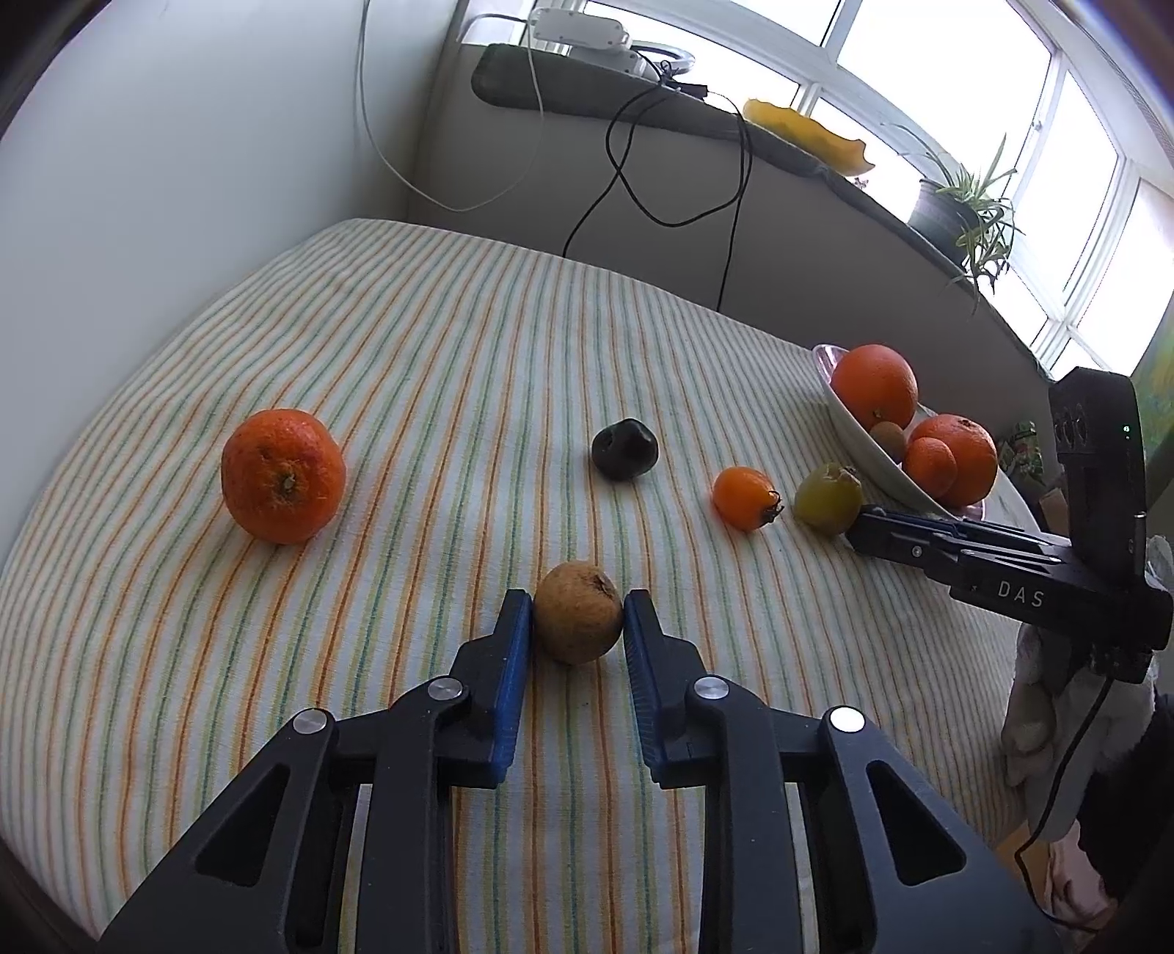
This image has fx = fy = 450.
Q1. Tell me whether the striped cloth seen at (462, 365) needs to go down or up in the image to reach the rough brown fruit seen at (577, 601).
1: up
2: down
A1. 2

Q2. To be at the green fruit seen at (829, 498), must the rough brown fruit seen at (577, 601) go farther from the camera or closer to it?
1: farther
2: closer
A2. 1

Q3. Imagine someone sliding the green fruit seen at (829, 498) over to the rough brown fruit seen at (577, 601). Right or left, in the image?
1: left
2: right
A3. 1

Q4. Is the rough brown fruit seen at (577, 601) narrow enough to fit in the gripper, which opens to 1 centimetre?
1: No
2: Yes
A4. 1

